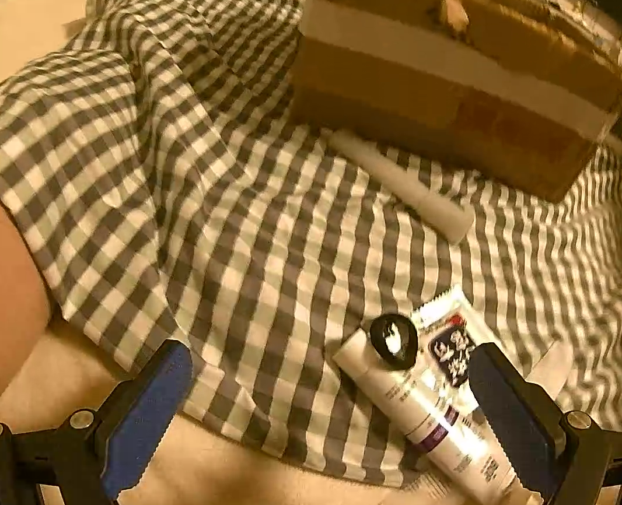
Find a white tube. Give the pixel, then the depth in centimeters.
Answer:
[422, 414], 14.3 centimeters

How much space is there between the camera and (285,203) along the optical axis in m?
0.220

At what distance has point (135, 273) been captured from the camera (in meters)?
0.151

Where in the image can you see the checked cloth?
[203, 171]

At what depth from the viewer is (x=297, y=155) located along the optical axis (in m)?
0.250

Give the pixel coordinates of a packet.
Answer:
(451,346)

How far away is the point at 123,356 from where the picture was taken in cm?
13.4

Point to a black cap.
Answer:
[393, 337]

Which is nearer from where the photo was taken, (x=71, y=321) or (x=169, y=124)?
(x=71, y=321)

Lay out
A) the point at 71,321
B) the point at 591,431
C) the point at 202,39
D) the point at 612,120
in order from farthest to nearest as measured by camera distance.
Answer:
1. the point at 202,39
2. the point at 612,120
3. the point at 71,321
4. the point at 591,431

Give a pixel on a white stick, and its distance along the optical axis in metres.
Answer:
[401, 183], 0.245 metres

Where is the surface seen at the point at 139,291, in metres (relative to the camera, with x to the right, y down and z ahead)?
(-0.077, 0.018, 0.148)

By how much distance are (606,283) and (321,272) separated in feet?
0.878

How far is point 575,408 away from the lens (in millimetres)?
160

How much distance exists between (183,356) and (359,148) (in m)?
0.206

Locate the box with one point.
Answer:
(448, 73)

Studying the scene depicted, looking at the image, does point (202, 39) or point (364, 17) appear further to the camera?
point (202, 39)

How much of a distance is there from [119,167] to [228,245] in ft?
0.253

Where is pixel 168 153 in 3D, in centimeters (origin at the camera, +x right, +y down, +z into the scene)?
(-8.2, -5.7, 19.0)

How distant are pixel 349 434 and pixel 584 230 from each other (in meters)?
0.298

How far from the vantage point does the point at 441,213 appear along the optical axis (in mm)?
232

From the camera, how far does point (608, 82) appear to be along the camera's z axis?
0.173 meters

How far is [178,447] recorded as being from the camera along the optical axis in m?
0.131
